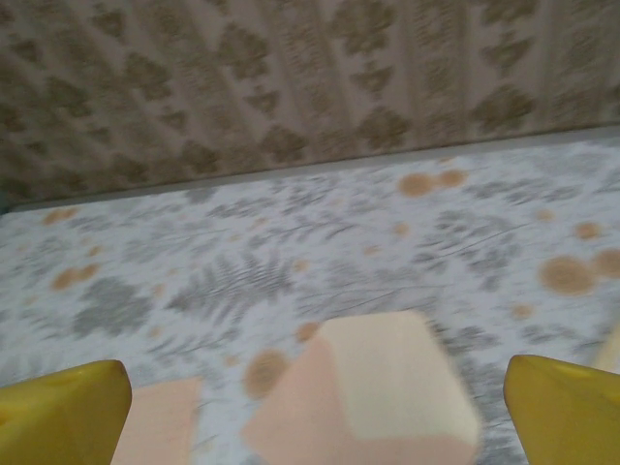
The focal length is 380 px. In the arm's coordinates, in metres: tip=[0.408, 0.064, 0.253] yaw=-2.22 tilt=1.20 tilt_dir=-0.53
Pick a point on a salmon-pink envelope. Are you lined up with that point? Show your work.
Salmon-pink envelope: pixel (373, 394)
Going straight down, the gripper lands: below the image
Gap right in the image ≈ -0.023 m
Gap up in the image ≈ 0.074 m
Image right, in the arm's axes = (cos(yaw), sin(yaw)) = (cos(-2.22), sin(-2.22)) = (-0.605, -0.797)
Image up, in the arm's axes = (-sin(yaw), cos(yaw)) = (0.797, -0.605)
Move = gap right * image right + gap up * image up = -0.023 * (-0.605, -0.797) + 0.074 * (0.797, -0.605) = (0.073, -0.026) m
Target = tip + move = (0.408, 0.064) + (0.073, -0.026) = (0.481, 0.038) m
Distance to move = sqrt(0.073^2 + (-0.026)^2) = 0.077 m
Lined up (within 0.02 m)? 0.077 >= 0.02, so no
